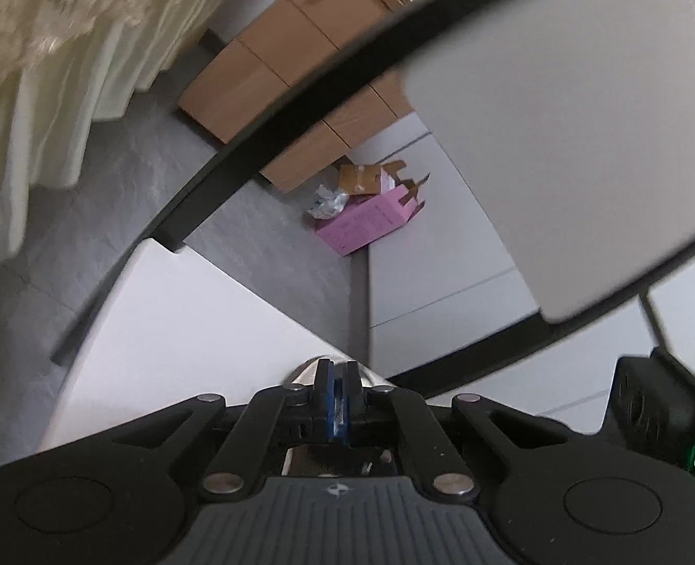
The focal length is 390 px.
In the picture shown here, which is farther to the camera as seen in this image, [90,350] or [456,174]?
[456,174]

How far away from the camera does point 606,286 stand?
315mm

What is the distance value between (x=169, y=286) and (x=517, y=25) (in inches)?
10.62

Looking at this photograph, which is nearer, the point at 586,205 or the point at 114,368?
the point at 114,368

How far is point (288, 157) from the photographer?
3.152 feet

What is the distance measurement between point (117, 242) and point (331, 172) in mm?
819

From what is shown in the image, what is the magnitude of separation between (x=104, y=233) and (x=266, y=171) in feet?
1.605

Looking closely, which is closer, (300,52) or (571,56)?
(571,56)

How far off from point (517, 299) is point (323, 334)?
51.2 cm

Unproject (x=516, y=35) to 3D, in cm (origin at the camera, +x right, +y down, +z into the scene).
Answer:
(9.4, -13.5, 16.9)

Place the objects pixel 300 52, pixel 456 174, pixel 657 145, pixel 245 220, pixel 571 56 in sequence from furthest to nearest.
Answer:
pixel 456 174 > pixel 245 220 > pixel 300 52 > pixel 657 145 > pixel 571 56

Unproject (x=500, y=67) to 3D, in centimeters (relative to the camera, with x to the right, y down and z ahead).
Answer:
(8.7, -12.0, 18.4)

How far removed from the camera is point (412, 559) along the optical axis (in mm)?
41

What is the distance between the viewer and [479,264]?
0.925 m

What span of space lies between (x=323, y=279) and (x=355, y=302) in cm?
12.4

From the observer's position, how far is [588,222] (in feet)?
0.861

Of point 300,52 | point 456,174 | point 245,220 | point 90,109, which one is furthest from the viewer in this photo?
point 456,174

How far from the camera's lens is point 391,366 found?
0.946 m

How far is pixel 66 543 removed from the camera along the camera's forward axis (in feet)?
0.111

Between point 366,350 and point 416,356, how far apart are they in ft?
0.566

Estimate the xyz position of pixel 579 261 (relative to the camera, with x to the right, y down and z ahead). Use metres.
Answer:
(0.198, -0.018, 0.292)

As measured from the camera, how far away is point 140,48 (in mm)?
433

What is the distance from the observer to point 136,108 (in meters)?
0.760
